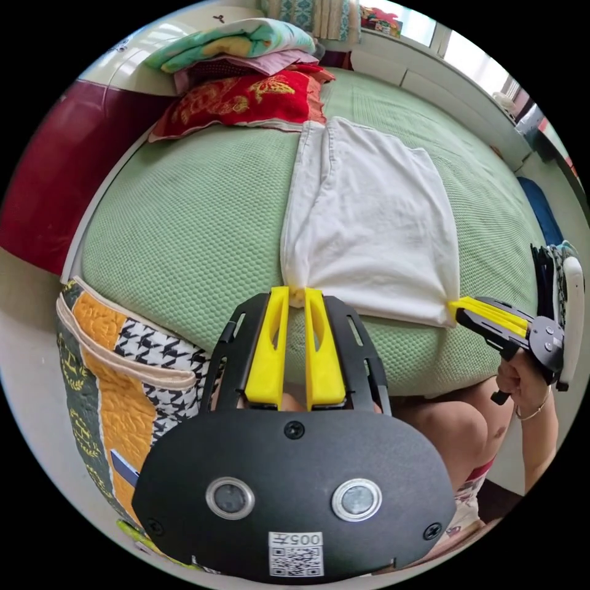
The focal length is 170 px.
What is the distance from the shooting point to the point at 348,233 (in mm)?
230

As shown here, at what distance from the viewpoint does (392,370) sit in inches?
8.14

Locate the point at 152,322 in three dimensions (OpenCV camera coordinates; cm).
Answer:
(-21.2, 3.4, 20.0)

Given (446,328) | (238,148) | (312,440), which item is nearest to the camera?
(312,440)

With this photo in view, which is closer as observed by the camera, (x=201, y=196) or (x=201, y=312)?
(x=201, y=312)

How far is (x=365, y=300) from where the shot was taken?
0.220 meters

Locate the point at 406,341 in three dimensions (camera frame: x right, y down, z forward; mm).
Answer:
(154, 58, 213)

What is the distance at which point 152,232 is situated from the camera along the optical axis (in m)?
0.206

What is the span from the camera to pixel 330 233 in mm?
221

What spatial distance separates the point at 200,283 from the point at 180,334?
0.076 m

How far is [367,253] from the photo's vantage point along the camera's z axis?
0.229 m

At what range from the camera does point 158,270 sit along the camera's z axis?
0.641 feet

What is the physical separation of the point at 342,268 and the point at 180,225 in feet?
0.797

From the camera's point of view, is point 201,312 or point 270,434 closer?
point 270,434

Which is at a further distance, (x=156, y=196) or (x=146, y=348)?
(x=156, y=196)

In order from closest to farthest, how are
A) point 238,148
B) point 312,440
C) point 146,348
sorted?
point 312,440
point 146,348
point 238,148

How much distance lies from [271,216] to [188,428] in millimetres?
244

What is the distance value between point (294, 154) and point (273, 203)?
0.133m

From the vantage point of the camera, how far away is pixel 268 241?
0.711 feet

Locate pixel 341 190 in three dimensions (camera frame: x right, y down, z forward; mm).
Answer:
(72, -178, 246)

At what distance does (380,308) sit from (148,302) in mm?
322

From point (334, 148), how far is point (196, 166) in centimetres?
26.6

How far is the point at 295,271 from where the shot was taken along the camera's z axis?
20.8cm
